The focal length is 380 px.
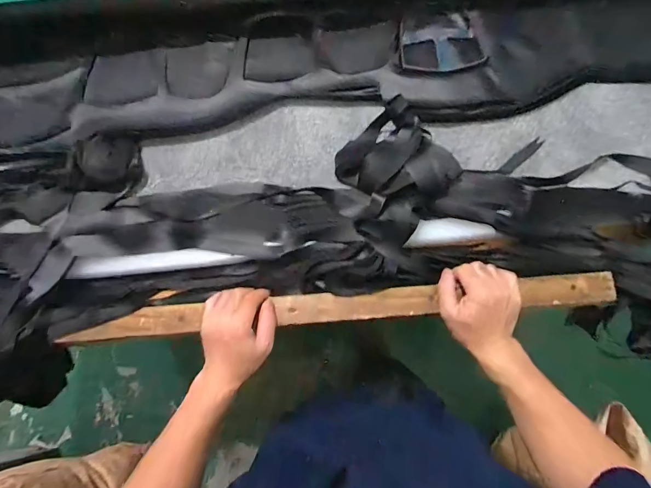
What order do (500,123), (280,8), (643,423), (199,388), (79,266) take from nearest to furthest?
1. (199,388)
2. (79,266)
3. (500,123)
4. (280,8)
5. (643,423)

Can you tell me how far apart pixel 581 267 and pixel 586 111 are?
25.7cm

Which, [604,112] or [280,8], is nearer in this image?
[604,112]

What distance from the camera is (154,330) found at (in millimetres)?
524

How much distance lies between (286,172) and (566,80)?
461 mm

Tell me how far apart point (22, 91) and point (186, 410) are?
60.0cm

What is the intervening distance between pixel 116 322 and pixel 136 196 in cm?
18.7

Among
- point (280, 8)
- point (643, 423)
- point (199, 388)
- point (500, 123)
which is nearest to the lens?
point (199, 388)

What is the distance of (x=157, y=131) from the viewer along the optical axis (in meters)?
0.608

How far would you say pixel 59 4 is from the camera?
0.583 meters

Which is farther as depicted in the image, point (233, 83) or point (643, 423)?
point (643, 423)

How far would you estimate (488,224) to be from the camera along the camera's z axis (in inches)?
21.84

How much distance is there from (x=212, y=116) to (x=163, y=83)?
0.100 meters

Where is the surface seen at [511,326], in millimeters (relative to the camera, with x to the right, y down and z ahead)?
(240, 106, 489)

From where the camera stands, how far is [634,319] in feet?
2.036

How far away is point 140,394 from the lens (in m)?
1.520

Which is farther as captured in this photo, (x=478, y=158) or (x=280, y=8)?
(x=280, y=8)

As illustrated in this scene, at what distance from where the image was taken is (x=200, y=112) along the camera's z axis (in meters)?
0.623

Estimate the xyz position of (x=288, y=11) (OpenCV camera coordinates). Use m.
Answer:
(-0.068, -0.424, 0.693)

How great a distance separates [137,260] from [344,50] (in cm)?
45.4

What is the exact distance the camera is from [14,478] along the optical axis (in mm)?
915

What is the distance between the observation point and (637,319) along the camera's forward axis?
61.6 centimetres

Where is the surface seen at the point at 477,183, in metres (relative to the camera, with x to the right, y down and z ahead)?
(0.222, -0.088, 0.553)
